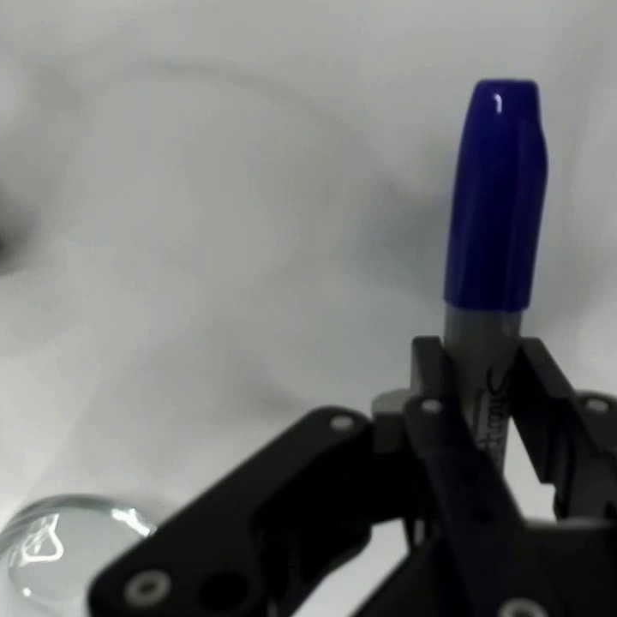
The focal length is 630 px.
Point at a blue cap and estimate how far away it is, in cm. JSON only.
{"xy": [503, 151], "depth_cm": 12.9}
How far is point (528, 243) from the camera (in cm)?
13.7
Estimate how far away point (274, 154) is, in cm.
21.5
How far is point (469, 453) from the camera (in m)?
0.104
